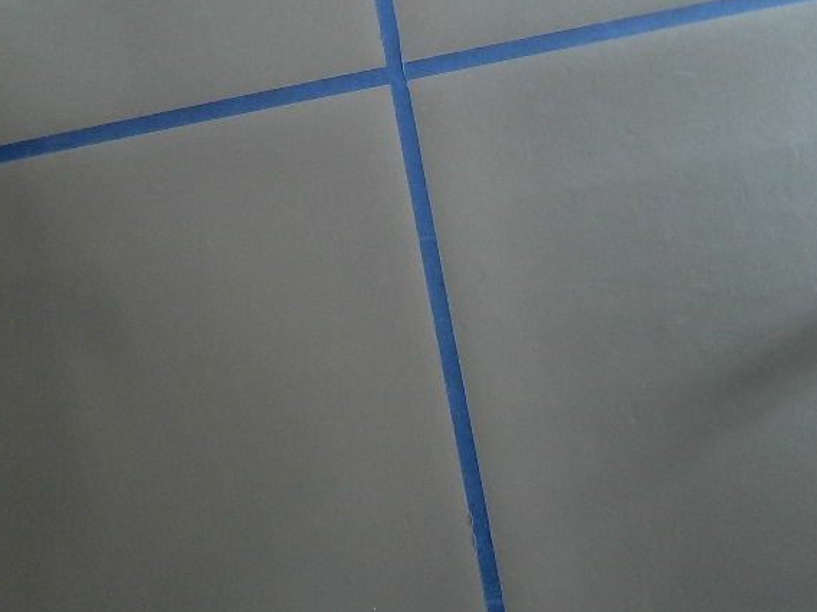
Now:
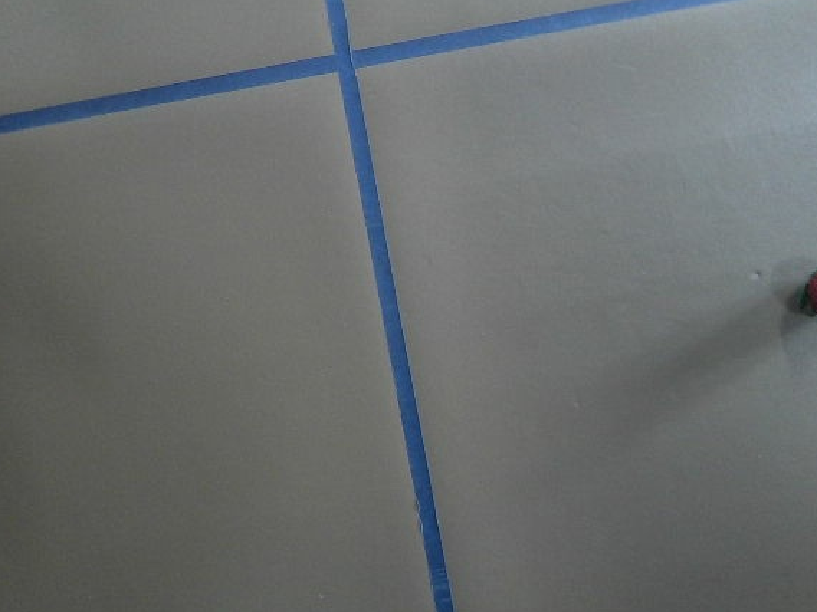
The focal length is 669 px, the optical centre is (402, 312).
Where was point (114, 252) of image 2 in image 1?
[170, 266]
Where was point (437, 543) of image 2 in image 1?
[491, 558]
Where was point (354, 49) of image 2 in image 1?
[406, 61]
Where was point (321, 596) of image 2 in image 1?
[374, 609]
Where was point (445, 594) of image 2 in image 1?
[499, 609]
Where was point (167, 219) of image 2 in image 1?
[221, 233]
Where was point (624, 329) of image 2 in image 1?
[683, 343]
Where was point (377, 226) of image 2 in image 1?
[429, 239]
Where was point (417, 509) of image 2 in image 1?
[471, 523]
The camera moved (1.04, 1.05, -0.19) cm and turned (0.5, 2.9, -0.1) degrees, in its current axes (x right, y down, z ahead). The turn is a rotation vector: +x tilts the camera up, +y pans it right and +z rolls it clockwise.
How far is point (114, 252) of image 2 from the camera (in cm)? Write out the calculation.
Same point in image 1: (170, 266)
Lens distortion: small
Corrected for the turn = (170, 266) rotated by (-0.5, -2.9, 0.1) degrees = (132, 271)
Parallax in y = 271 - 252 = 19 px
Pixels from centre = 271 - 312 = -41 px
Depth = (focal length * move down - pixels from centre * move ahead) / parallax = (669 * 1.05 - (-41) * (-0.19)) / 19 = (702.45 - 7.79) / 19 = 694.66 / 19 = 36.6 cm
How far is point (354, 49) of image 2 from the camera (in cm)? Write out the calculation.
Same point in image 1: (406, 61)
Lens distortion: small
Corrected for the turn = (406, 61) rotated by (-0.5, -2.9, 0.1) degrees = (373, 67)
Parallax in x = 373 - 354 = 19 px
Pixels from centre = 373 - 402 = -29 px
Depth = (focal length * move right - pixels from centre * move ahead) / parallax = (669 * 1.04 - (-29) * (-0.19)) / 19 = (695.76 - 5.51) / 19 = 690.25 / 19 = 36.3 cm
